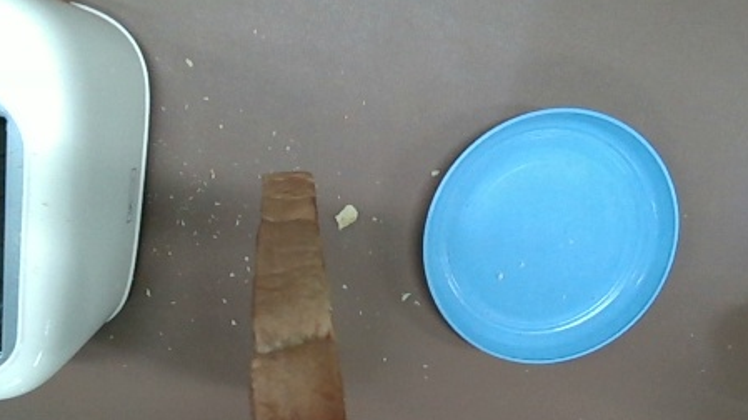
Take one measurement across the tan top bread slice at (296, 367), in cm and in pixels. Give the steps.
Real size ≈ 1.8 cm
Edges: (252, 371), (338, 365)
Apparent size = √((338 - 252)² + (371 - 365)²) = 86 px
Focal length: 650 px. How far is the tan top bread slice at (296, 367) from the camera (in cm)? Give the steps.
Distance = focal length × real size / apparent size = 650 × 1.8 / 86 = 13.6 cm
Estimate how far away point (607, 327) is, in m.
0.523
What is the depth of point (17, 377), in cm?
34.9
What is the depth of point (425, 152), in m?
0.488
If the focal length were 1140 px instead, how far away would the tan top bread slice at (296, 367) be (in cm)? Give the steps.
Distance = focal length × real size / apparent size = 1140 × 1.8 / 86 = 23.9 cm
